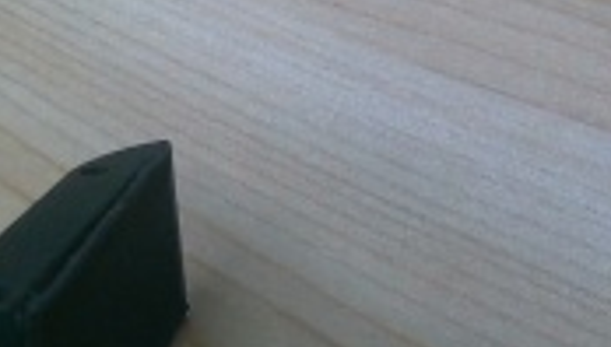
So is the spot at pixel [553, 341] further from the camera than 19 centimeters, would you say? no
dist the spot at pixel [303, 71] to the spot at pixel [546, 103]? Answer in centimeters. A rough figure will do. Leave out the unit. 4
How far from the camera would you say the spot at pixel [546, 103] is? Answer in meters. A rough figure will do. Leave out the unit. 0.11
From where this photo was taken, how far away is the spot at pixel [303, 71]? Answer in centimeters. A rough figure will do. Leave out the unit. 12
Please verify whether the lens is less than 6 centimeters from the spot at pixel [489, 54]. no
